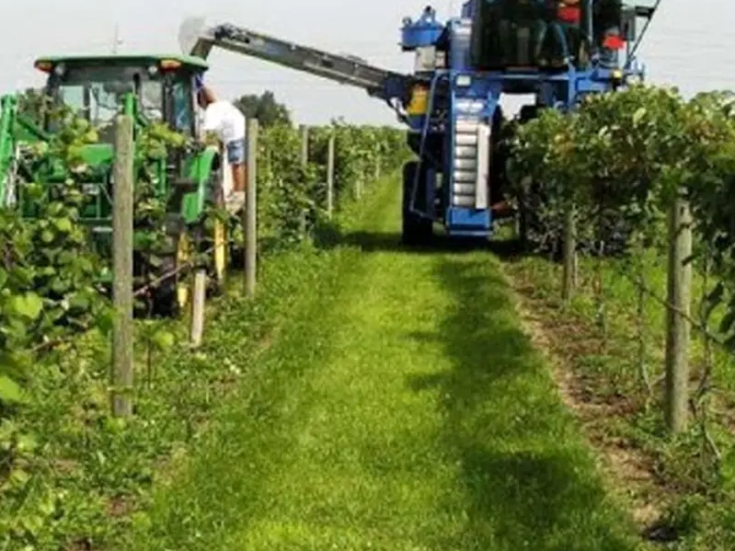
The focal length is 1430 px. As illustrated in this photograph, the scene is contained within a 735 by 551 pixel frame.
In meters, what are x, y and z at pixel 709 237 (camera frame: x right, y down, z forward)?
(1.19, -0.13, 4.95)

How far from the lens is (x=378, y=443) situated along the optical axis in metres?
7.21

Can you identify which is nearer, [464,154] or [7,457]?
[7,457]

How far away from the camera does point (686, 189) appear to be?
553 cm

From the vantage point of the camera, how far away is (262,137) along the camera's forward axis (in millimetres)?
18093

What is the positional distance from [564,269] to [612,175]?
370 cm

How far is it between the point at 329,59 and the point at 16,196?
8.16m

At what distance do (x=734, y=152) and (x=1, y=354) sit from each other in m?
2.39

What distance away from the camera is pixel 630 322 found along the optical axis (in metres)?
10.6

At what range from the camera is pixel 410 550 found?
18.2ft

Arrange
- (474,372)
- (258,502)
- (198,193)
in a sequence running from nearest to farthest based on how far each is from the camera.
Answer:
(258,502) → (474,372) → (198,193)

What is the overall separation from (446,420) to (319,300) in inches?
174

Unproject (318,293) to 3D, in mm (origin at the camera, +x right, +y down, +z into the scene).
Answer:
(-417, 157, 12324)

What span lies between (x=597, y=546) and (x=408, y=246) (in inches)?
432

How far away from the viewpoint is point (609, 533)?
221 inches

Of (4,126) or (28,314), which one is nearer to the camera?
(28,314)

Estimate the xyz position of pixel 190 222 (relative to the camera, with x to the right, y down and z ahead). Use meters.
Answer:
(-1.38, -0.42, 11.26)

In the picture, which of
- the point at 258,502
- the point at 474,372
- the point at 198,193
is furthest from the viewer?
the point at 198,193

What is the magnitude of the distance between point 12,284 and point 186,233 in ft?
23.3

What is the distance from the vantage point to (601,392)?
8.38 m

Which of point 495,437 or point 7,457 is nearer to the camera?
point 7,457

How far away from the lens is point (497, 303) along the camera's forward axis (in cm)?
1170

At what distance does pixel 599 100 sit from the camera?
361 inches
